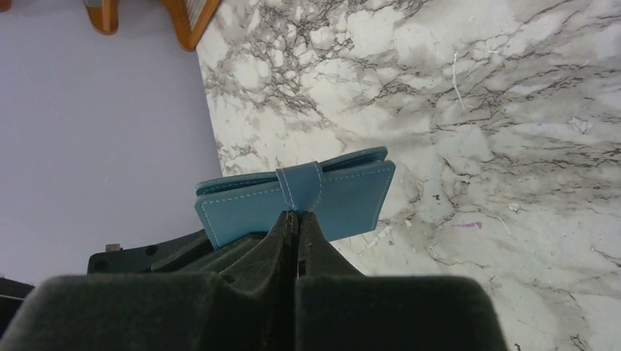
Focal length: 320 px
[request] Looking at this photo, what's the depth of the point at (315,25)?
[reply] 0.34 m
[request] Of the point at (107,36) and the point at (237,17), which sits deeper in the scene?
[reply] the point at (107,36)
[request] Estimate how far the point at (199,173) lies from the point at (185,194) in the physical scene.
[reply] 0.05 m
